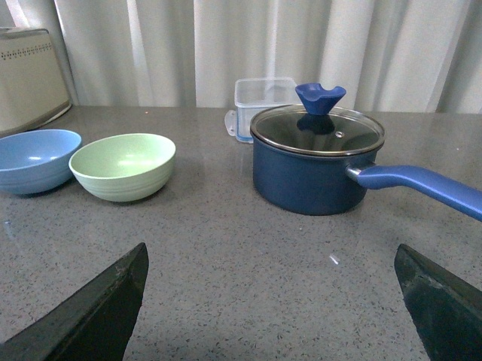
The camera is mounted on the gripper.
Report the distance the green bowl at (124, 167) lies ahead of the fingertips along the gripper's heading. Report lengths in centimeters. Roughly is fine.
33 centimeters

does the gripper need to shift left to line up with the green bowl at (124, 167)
yes

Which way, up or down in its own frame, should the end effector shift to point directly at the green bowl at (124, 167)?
down

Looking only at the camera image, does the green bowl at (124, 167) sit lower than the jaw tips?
no

